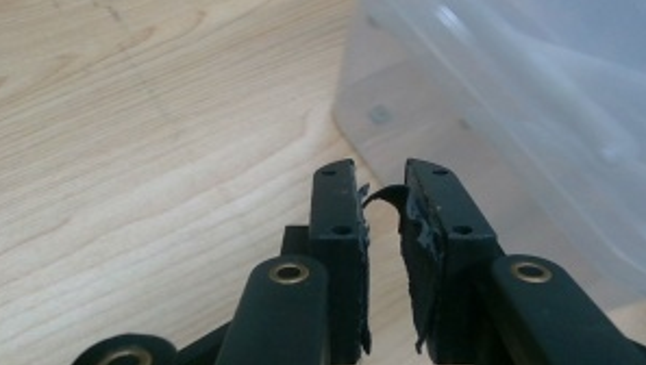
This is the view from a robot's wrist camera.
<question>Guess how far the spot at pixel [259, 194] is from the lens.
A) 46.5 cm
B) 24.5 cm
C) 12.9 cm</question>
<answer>B</answer>
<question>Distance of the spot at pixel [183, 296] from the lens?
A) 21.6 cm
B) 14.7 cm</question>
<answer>A</answer>
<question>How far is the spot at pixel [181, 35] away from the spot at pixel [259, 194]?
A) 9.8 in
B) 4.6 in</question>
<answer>B</answer>
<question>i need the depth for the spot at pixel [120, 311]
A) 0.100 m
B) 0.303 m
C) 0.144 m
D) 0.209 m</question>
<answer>D</answer>
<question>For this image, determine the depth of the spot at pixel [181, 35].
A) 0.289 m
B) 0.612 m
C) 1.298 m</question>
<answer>A</answer>
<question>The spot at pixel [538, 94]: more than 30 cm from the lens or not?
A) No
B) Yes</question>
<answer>A</answer>
